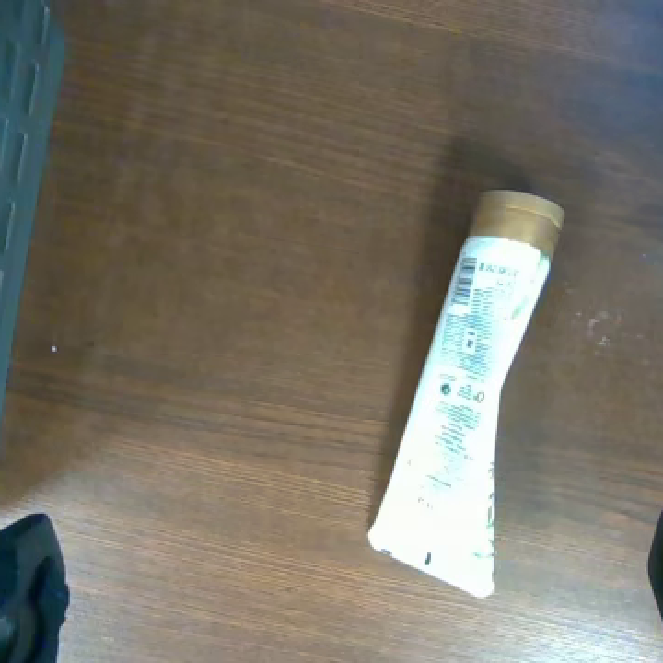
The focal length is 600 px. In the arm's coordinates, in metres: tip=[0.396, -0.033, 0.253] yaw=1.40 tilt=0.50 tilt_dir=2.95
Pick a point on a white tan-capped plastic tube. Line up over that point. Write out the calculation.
White tan-capped plastic tube: pixel (435, 518)
Going straight down, the gripper lands at: (353, 407)
Error right in the picture ≈ 0.044 m
Error up in the picture ≈ -0.057 m
Picture right, in the arm's axes = (cos(yaw), sin(yaw)) = (cos(1.40), sin(1.40)) = (0.170, 0.985)
Picture up, in the arm's axes = (-sin(yaw), cos(yaw)) = (-0.985, 0.170)
Move = error right × picture right + error up × picture up = 0.044 × (0.170, 0.985) + (-0.057) × (-0.985, 0.170) = (0.064, 0.034) m
Goal = tip + move = (0.396, -0.033) + (0.064, 0.034) = (0.460, 0.001) m
Distance to move = √(0.064² + 0.034²) = 0.072 m
Already lined up (within 0.02 m)? 0.072 ≥ 0.02, so no
